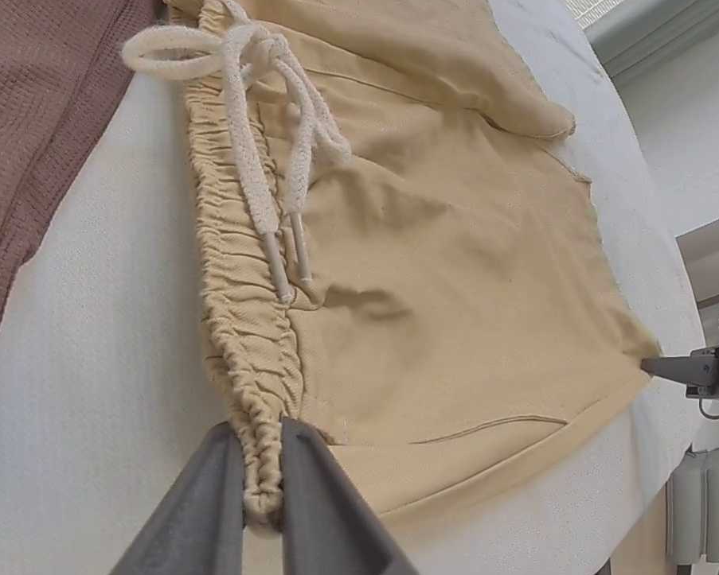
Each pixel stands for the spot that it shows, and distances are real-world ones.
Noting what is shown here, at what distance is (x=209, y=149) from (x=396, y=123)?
128 mm

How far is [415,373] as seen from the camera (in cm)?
19.6

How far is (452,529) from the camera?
19.6 cm

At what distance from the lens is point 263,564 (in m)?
0.13

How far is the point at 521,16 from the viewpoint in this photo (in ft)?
1.94

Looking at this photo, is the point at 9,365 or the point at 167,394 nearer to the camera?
the point at 9,365

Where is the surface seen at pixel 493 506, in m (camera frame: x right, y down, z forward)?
(0.077, 0.120, 0.221)

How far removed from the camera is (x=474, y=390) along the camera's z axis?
0.724 feet

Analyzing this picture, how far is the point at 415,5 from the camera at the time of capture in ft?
0.92

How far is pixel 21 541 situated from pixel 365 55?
25.6cm

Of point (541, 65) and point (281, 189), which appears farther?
point (541, 65)

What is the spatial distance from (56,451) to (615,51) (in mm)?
2125

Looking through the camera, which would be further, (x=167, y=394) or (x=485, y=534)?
(x=485, y=534)

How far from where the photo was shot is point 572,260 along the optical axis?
0.36 m

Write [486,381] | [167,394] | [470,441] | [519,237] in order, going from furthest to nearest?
1. [519,237]
2. [486,381]
3. [470,441]
4. [167,394]

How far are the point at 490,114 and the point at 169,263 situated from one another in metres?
0.28

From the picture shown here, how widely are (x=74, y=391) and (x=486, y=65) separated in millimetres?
312

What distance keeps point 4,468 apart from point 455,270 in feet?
0.73

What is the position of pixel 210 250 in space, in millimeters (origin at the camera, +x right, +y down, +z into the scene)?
(-39, -9, 105)

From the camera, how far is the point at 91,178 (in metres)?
0.12

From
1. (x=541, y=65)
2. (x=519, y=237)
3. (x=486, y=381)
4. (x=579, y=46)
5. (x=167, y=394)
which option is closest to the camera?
(x=167, y=394)

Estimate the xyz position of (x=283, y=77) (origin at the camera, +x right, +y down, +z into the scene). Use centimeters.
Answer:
(-2.4, -7.2, 12.9)

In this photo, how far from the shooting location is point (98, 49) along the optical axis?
0.12 metres
